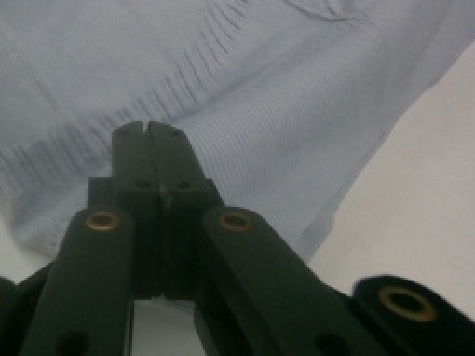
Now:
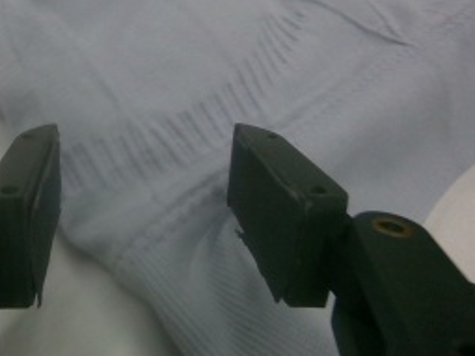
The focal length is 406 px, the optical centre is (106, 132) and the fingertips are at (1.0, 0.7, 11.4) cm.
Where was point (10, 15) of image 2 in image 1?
out of view
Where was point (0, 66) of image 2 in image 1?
out of view
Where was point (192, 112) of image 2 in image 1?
[131, 109]
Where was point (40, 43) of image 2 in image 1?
out of view
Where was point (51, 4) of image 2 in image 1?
out of view
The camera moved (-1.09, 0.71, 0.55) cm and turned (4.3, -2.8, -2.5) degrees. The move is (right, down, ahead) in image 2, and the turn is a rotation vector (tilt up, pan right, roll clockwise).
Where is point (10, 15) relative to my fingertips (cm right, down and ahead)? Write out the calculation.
Same point in image 1: out of view, so can't triangulate
Estimated depth ≈ 12.6 cm
Right of the camera = (x - centre x) * depth / focal length = (10 - 106) * 12.6 / 406 = -3.0 cm
Down from the camera = (y - centre y) * depth / focal length = (15 - 132) * 12.6 / 406 = -3.6 cm
From the fingertips = (right, down, depth) - fingertips = (-3.0, -3.6, 12.6) - (1.0, 0.7, 11.4) = (-4.0, -4.3, 1.2) cm
Would closing now pinch that exact spot? no
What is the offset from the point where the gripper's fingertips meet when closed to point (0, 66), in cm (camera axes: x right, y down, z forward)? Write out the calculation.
Same point in image 1: out of view, so can't triangulate
Estimated depth ≈ 11.7 cm
Right of the camera = (x - centre x) * depth / focal length = (0 - 106) * 11.7 / 406 = -3.1 cm
Down from the camera = (y - centre y) * depth / focal length = (66 - 132) * 11.7 / 406 = -1.9 cm
From the fingertips = (right, down, depth) - fingertips = (-3.1, -1.9, 11.7) - (1.0, 0.7, 11.4) = (-4.1, -2.6, 0.3) cm
Would closing now pinch that exact spot? no
